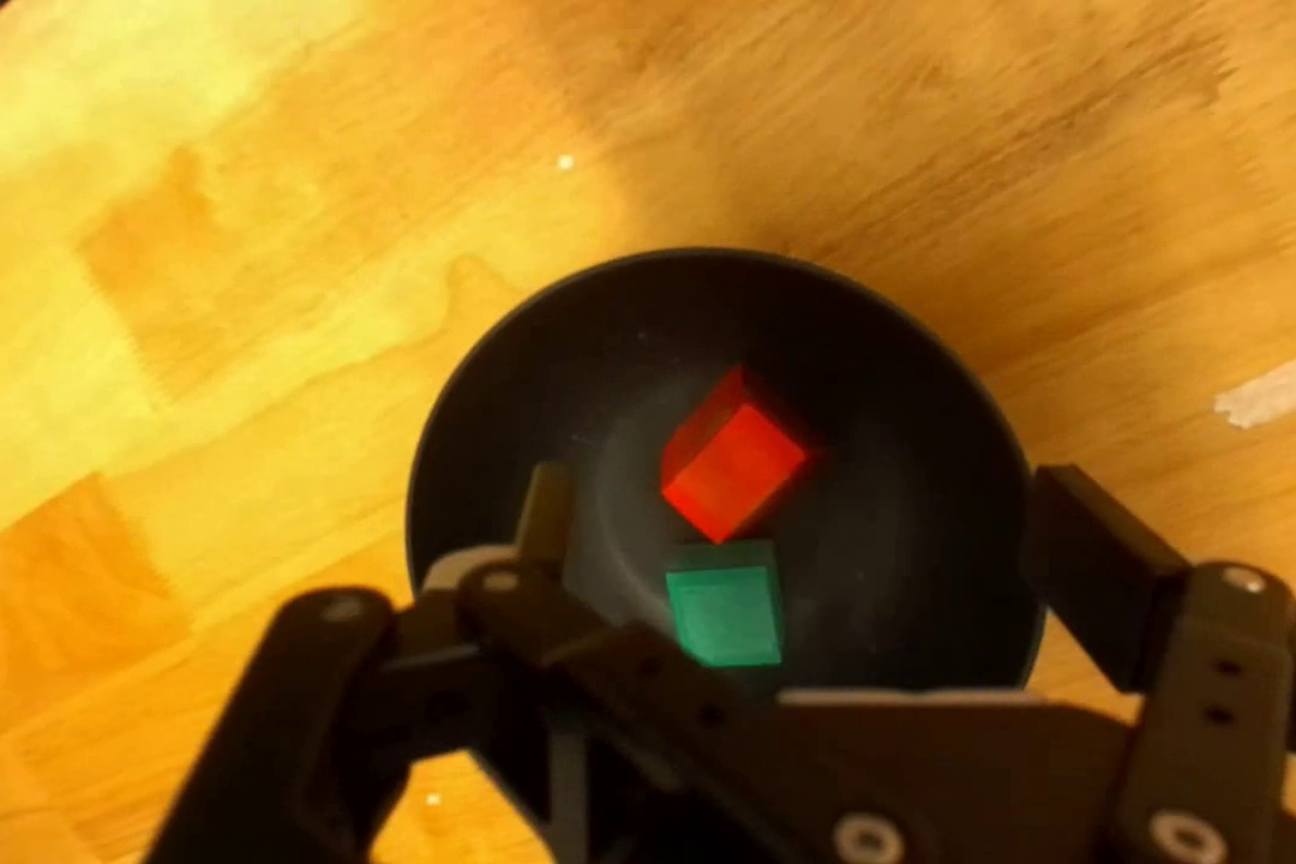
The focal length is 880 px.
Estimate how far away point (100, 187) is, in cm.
31.0
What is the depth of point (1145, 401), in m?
0.249
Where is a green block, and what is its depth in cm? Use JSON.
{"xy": [727, 615], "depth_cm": 27.0}
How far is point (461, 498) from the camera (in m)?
0.245
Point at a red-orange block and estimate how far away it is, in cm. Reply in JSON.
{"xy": [733, 472], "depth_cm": 24.3}
